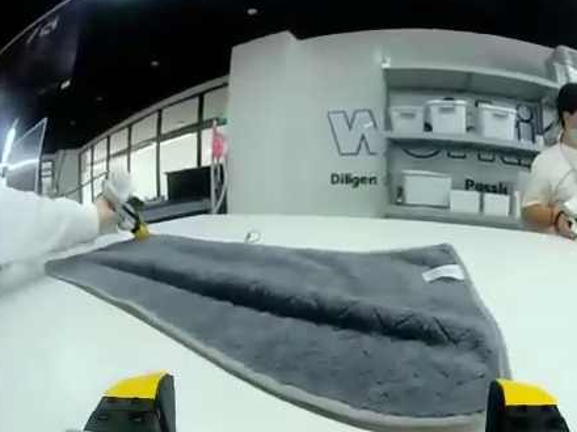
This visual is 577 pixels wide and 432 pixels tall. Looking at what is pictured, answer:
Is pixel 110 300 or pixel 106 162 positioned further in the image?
pixel 106 162

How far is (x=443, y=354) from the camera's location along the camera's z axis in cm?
14.1

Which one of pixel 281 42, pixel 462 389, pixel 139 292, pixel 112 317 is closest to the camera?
pixel 462 389

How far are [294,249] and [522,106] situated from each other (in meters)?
2.809

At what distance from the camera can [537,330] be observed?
0.157 m

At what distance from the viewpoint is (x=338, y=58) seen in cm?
255.3

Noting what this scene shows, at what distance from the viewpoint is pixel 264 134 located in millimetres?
2880

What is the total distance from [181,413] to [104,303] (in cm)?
22.3

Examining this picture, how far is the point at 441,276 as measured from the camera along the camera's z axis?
11.28 inches

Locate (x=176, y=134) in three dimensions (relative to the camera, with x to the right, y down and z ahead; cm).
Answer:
(-191.9, -143.3, 434.1)

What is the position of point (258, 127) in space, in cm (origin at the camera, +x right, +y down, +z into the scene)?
(-33.1, -95.8, 289.2)

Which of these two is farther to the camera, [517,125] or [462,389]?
[517,125]

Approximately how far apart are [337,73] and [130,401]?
9.815 feet

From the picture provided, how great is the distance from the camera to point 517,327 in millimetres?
170

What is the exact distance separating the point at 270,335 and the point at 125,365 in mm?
118

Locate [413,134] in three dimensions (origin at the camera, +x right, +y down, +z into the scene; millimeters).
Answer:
(865, -612, 1784)

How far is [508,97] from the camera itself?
72.22 inches

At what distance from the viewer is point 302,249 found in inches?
17.05

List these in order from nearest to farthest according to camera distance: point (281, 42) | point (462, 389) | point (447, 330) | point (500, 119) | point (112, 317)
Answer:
point (462, 389) → point (447, 330) → point (112, 317) → point (500, 119) → point (281, 42)

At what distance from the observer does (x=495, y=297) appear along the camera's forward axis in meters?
0.239

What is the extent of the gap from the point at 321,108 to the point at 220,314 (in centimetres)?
275.1

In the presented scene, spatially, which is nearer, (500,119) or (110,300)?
(110,300)

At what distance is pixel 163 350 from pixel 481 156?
271.2 centimetres
